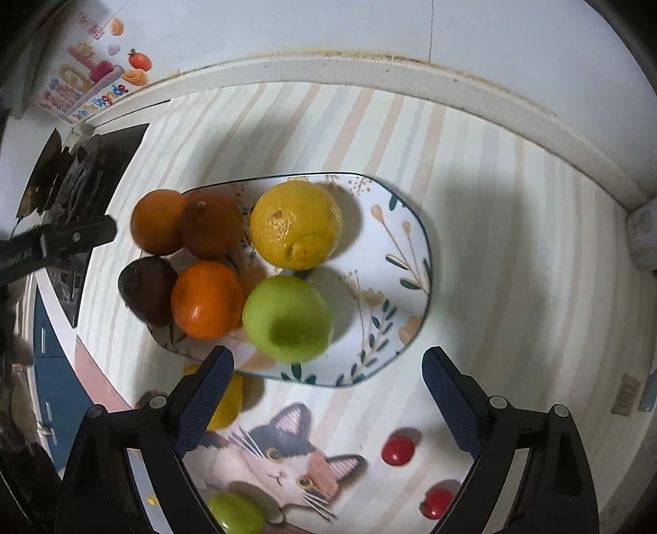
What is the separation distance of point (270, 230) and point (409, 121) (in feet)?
0.609

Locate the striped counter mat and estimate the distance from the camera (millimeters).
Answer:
[513, 247], 175 millimeters

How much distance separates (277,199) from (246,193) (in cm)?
7.9

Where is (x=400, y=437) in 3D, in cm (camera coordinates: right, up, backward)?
(5.7, -12.2, -16.4)

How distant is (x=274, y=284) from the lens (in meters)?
0.155

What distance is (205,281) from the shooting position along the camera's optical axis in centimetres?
16.7

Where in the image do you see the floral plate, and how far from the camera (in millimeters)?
(405, 263), 177 millimeters

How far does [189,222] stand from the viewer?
0.173 meters

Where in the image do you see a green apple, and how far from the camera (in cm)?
(288, 318), 14.7 cm

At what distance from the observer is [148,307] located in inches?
6.77

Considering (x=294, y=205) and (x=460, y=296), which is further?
(x=460, y=296)

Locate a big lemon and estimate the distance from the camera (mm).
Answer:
(296, 224), 148 mm

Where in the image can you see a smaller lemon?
(226,405)

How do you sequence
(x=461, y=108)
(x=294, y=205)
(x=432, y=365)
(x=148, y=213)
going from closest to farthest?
(x=432, y=365), (x=294, y=205), (x=148, y=213), (x=461, y=108)

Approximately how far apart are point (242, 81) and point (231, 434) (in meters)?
0.434

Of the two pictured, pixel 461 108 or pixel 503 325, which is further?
pixel 461 108

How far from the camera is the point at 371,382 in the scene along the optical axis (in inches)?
7.29

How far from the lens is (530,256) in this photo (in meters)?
0.170

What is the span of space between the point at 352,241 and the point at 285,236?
0.066 m

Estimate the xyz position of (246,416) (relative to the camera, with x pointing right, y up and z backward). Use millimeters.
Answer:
(-74, -125, -201)

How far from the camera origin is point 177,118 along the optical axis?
29.3 centimetres

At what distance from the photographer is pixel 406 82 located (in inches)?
7.85
